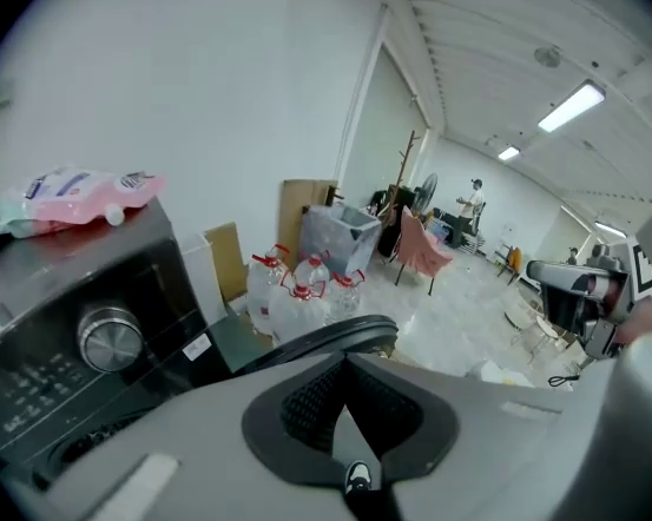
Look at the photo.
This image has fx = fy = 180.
Please report the distance between the lens and the spot at pixel column 463, row 166. Measure in meters. 3.69
The spot at pixel column 489, row 304 or the spot at pixel column 282, row 257, farther from camera? spot at pixel column 489, row 304
how far the spot at pixel column 489, row 304 from the spot at pixel column 412, row 284
Measure in meters. 1.49
Find the distance between the spot at pixel column 412, row 284 and the camera. Measure in meters. 2.15
At what distance from the camera does the spot at pixel column 413, row 264 appear? Measure in meters. 1.92
Measure how far the spot at pixel column 420, row 250 and the spot at pixel column 463, row 166 are from each other. Measure in meters. 4.07
